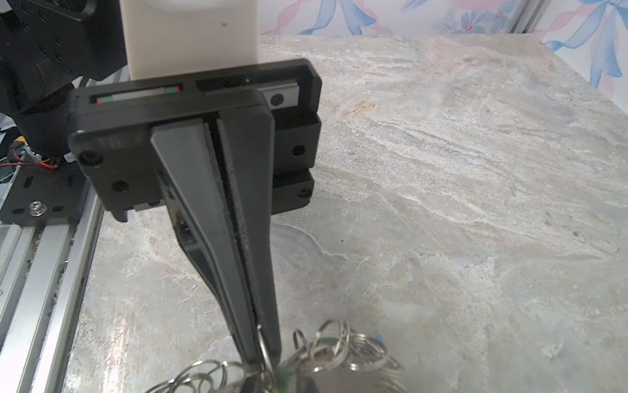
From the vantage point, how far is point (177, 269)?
28.7cm

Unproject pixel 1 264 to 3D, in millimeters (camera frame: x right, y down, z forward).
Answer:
(-268, 55, 262)

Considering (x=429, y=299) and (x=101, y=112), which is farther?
(x=429, y=299)

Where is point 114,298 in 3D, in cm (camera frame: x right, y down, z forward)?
(-16.5, 7.9, 26.3)

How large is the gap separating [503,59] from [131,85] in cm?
64.4

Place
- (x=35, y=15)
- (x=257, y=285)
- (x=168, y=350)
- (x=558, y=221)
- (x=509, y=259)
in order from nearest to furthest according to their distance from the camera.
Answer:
(x=257, y=285) < (x=35, y=15) < (x=168, y=350) < (x=509, y=259) < (x=558, y=221)

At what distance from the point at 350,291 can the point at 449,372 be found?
9.2 centimetres

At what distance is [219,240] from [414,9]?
27.19 inches

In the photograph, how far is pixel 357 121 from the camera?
0.456 metres

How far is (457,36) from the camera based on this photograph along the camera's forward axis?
654 millimetres

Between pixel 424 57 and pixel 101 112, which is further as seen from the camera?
pixel 424 57

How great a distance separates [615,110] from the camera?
550 mm

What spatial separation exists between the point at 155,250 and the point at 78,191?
10.2cm

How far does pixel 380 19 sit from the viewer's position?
0.664m

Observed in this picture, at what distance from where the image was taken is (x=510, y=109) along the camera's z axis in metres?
0.518

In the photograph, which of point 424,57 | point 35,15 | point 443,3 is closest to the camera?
point 35,15

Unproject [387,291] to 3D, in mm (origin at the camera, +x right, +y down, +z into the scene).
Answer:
(62, 79, 306)

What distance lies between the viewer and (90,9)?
0.580ft

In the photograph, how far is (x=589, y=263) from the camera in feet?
1.178

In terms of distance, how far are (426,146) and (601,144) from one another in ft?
0.793

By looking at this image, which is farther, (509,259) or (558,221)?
(558,221)

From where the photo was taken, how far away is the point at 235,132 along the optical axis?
0.121m

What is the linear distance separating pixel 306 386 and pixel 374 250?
0.823 ft
